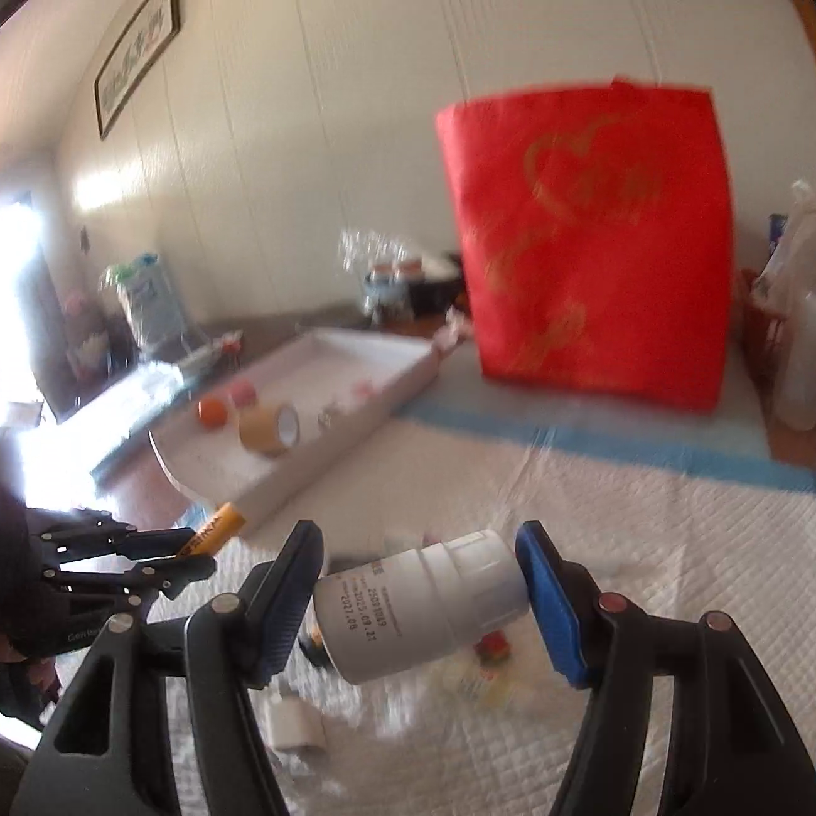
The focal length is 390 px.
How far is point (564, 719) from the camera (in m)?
0.14
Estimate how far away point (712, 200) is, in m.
0.19
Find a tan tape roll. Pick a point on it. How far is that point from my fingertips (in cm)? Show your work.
Where the fingertips would meet: pixel (422, 530), depth ~ 12.9 cm
Tan tape roll: pixel (267, 429), depth ~ 36.2 cm
Ahead = object depth - fingertip depth = 36.2 - 12.9 = 23.3 cm
Right of the fingertips ~ -15.1 cm
Down from the fingertips ~ -3.2 cm
Straight-line distance = sqrt(ahead**2 + right**2 + down**2) = sqrt(23.3**2 + (-15.1)**2 + (-3.2)**2) = 27.9 cm
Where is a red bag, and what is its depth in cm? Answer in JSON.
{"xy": [595, 213], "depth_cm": 25.4}
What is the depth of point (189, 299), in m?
1.50
